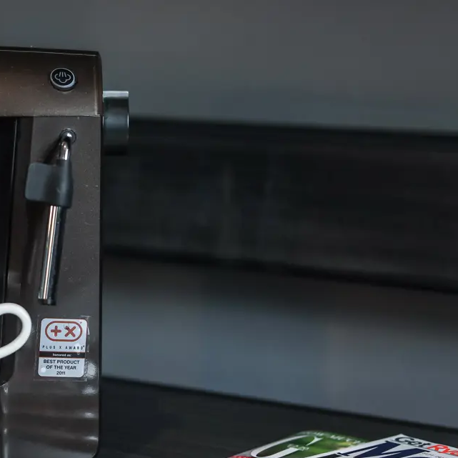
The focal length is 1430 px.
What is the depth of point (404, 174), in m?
1.00
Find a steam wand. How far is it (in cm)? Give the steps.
Location: (58, 203)
Edges: (45, 304), (63, 131)
Apparent span = √((63 − 45)² + (304 − 131)²) = 174 px
True span ≈ 10.3 cm
Distance from the camera = focal length × true span / apparent span = 1430 × 10.3 / 174 = 84.6 cm
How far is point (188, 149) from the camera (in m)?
1.07
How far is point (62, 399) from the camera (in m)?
0.89
